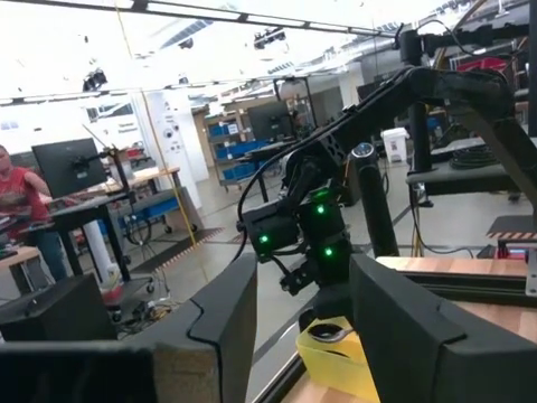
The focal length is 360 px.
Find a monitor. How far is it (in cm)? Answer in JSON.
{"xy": [67, 168], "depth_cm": 291.4}
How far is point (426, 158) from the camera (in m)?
1.05
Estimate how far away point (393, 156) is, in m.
5.41
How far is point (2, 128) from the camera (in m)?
4.55
